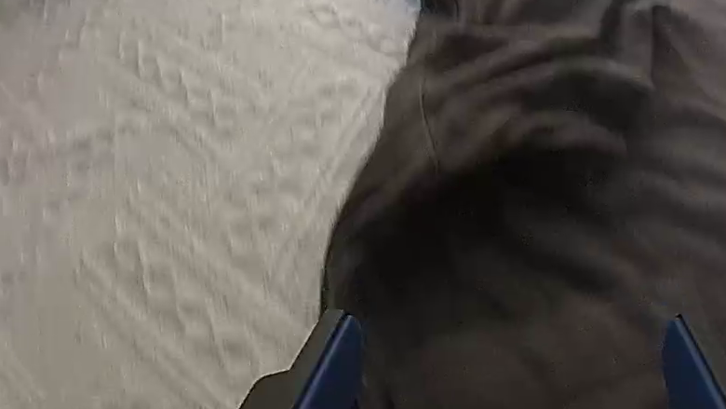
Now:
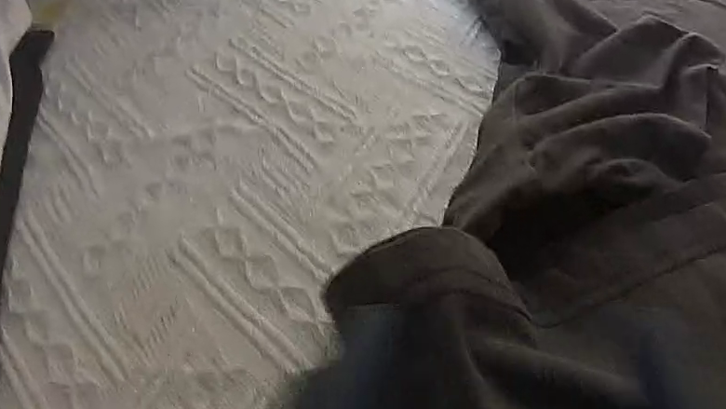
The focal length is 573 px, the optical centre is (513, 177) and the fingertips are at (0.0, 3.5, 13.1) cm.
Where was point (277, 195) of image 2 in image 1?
[175, 195]
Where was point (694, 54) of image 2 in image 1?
out of view
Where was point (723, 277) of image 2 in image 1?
[673, 243]
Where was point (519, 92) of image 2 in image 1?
[432, 50]
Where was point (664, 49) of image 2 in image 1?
out of view
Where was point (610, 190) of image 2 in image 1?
[532, 157]
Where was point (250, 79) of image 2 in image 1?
[152, 65]
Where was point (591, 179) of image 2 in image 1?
[509, 145]
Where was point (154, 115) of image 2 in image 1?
[56, 120]
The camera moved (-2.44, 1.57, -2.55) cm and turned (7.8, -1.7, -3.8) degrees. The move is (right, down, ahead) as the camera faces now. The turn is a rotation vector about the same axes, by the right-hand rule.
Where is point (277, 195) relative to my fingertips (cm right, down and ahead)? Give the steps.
Same point in image 1: (175, 195)
Lens distortion: too large to triangulate
Estimated depth: about 19.7 cm
Right of the camera: about -8.6 cm
Down from the camera: about 0.6 cm
From the fingertips = (right, down, depth) - fingertips = (-8.6, 0.6, 19.7) - (0.0, 3.5, 13.1) = (-8.6, -2.9, 6.6) cm
Would closing now pinch that exact spot? no
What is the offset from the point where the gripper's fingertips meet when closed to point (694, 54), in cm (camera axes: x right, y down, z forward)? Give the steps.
Same point in image 1: out of view, so can't triangulate
Estimated depth: about 28.3 cm
Right of the camera: about 9.5 cm
Down from the camera: about -6.4 cm
From the fingertips = (right, down, depth) - fingertips = (9.5, -6.4, 28.3) - (0.0, 3.5, 13.1) = (9.5, -9.9, 15.2) cm
Would closing now pinch that exact spot? no
